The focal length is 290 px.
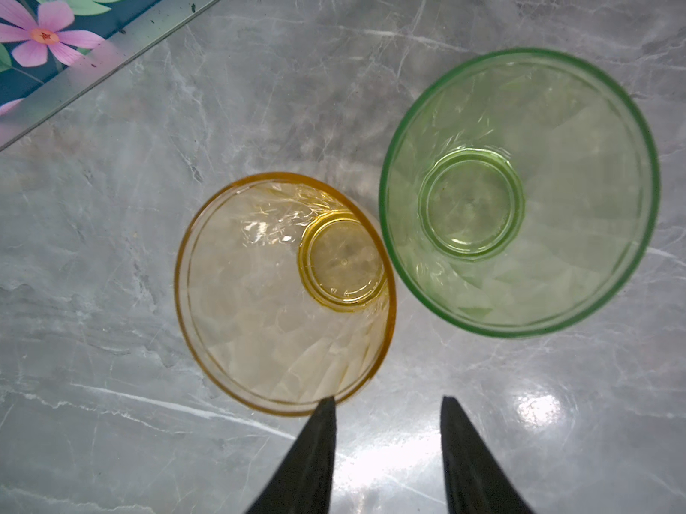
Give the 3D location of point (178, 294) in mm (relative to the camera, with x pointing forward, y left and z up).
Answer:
(224, 113, -24)

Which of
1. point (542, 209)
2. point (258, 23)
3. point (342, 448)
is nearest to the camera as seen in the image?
point (542, 209)

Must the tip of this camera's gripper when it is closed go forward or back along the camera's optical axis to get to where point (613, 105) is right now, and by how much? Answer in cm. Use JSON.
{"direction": "back", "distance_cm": 2.2}

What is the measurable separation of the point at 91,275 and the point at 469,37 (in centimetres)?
30.9

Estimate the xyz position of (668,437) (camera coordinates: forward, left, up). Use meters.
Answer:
(0.152, -0.200, -0.106)

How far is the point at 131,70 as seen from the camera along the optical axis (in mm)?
220

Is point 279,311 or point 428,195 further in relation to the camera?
point 279,311

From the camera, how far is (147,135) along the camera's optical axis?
0.223m

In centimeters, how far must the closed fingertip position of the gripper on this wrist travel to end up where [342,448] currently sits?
14.4

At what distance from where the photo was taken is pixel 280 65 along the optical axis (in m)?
0.191

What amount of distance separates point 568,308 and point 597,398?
134 millimetres

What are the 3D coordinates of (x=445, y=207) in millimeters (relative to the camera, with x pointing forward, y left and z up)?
(171, -64, 29)

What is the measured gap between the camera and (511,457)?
7.11 inches

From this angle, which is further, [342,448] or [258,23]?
[342,448]

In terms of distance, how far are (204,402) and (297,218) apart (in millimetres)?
153

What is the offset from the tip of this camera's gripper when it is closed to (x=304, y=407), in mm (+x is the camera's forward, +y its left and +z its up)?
(76, 34, -32)

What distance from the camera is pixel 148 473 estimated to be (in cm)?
26.2

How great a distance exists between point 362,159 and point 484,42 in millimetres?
95

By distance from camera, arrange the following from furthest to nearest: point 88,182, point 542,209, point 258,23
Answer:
point 88,182, point 258,23, point 542,209

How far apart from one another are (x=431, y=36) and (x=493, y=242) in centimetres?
12.3

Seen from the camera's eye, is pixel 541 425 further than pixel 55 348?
No

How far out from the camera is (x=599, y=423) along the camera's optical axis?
16.3 cm

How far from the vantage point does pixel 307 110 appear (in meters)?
0.190

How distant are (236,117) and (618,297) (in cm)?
26.5

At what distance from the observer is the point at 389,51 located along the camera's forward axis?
0.561ft

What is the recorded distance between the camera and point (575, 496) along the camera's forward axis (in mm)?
172

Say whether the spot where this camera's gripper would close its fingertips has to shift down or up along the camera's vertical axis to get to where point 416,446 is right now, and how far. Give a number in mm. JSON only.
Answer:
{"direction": "down", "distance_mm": 75}
